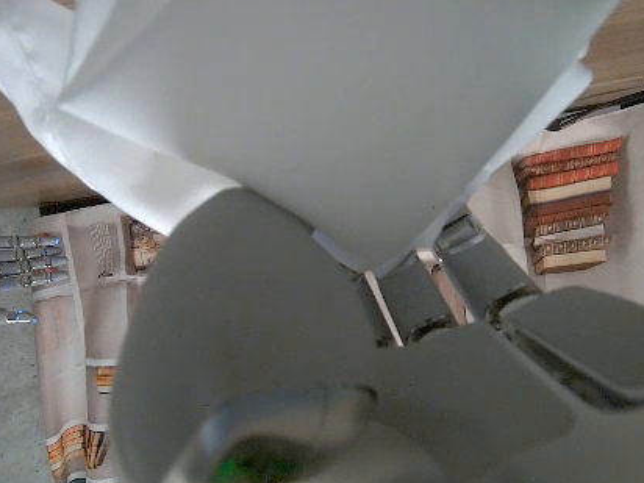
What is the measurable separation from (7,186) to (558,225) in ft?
3.633

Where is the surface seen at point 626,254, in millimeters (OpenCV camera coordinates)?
(502, 22, 637)

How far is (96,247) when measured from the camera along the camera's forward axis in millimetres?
865

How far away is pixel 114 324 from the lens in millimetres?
849

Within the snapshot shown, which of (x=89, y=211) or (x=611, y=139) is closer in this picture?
(x=611, y=139)

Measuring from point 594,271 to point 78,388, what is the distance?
3.929 feet

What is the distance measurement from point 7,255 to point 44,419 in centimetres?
54.0

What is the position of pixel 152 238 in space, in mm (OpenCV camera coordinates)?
(-426, -6, 825)

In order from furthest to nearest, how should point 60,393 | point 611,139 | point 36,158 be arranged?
point 60,393 → point 611,139 → point 36,158

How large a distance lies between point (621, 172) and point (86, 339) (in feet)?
3.978

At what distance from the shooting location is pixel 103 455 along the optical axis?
2.746 ft

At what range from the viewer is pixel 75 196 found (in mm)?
864

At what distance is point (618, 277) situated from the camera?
2.090ft

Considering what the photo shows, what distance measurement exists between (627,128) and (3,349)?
1499mm

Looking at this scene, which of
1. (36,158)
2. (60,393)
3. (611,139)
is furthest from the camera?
(60,393)

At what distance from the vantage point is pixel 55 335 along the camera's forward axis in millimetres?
849

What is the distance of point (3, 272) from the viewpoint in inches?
21.56

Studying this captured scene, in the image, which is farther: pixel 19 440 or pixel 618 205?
pixel 19 440

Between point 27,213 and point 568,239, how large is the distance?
4.486 ft

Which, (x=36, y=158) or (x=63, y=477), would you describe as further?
(x=63, y=477)

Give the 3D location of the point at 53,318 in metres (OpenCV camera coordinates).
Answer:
(-0.722, 0.189, 0.849)

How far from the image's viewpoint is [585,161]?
64.1 cm

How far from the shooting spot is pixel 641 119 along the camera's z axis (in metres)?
0.627
